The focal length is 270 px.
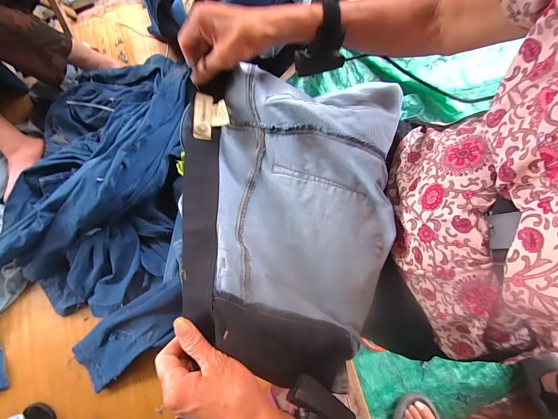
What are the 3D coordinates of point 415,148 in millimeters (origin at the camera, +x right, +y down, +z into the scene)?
(212, -94, 412)

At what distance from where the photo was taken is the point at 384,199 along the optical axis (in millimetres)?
353

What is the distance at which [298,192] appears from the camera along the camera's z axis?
357 mm

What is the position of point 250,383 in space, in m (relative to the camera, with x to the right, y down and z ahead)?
(-0.027, 0.167, 0.260)

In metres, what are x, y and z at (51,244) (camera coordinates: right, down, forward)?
(-0.557, 0.087, 0.687)

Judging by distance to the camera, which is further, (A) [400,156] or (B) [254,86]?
(A) [400,156]

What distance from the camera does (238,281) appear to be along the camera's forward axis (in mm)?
305

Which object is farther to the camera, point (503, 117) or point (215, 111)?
point (215, 111)

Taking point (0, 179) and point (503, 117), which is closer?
point (503, 117)

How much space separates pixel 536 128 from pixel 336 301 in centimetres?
26.5

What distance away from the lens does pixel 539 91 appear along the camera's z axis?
0.234 meters

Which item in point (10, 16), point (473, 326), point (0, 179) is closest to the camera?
point (473, 326)

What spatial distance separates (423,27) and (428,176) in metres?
0.186

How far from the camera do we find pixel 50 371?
0.741 meters

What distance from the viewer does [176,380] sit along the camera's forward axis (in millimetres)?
262

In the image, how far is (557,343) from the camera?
9.75 inches

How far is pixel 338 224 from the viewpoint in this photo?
1.136 ft

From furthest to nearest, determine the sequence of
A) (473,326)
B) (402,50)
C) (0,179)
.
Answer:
(0,179) > (402,50) > (473,326)

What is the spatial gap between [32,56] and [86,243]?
0.459 metres

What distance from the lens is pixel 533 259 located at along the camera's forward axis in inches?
8.68

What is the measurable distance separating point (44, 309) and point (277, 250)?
0.821 metres

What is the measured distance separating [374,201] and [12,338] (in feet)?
3.335

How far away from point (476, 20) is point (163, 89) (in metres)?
0.662
